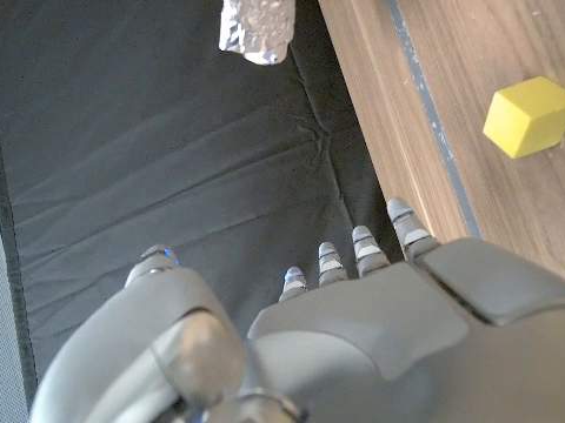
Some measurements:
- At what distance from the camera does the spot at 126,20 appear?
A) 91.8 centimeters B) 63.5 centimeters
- B) 63.5 centimeters
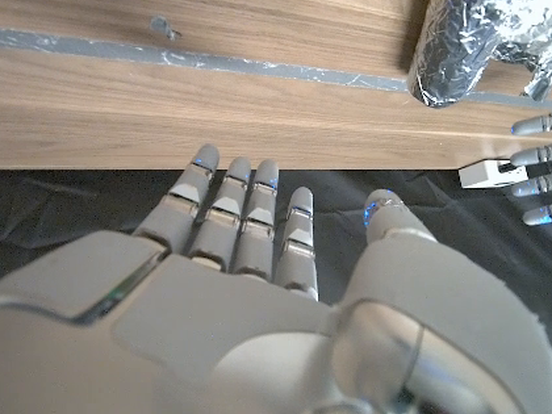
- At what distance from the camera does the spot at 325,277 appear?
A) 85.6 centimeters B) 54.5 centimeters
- B) 54.5 centimeters
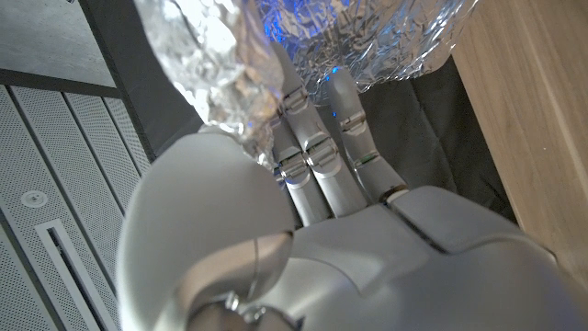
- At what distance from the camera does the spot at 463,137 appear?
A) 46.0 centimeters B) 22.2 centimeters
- A) 46.0 centimeters
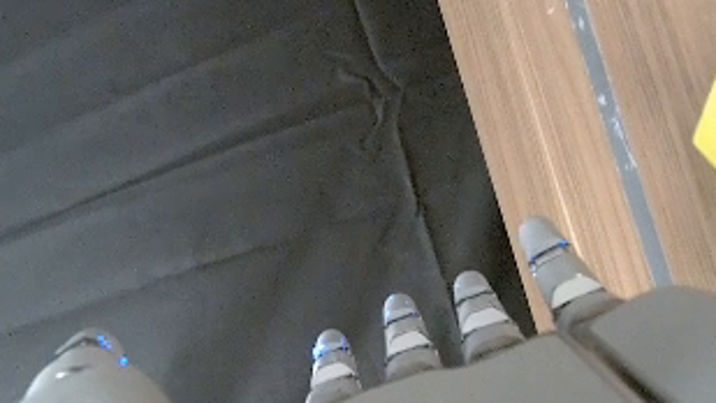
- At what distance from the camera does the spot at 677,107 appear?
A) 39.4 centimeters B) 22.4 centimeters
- B) 22.4 centimeters
